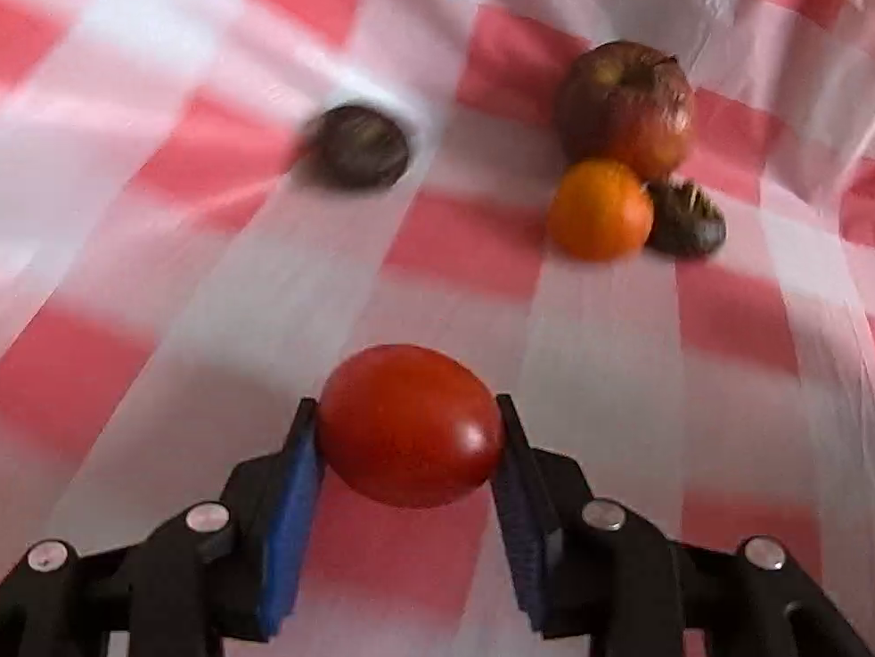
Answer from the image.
the small dark round fruit at (358, 144) physical width ... 4.1 cm
the red tomato at (408, 426) physical width ... 3.8 cm
the orange fruit at (601, 213) to the red tomato at (408, 426) dist ... 12.4 cm
the red tomato at (408, 426) camera range ... 10.1 cm
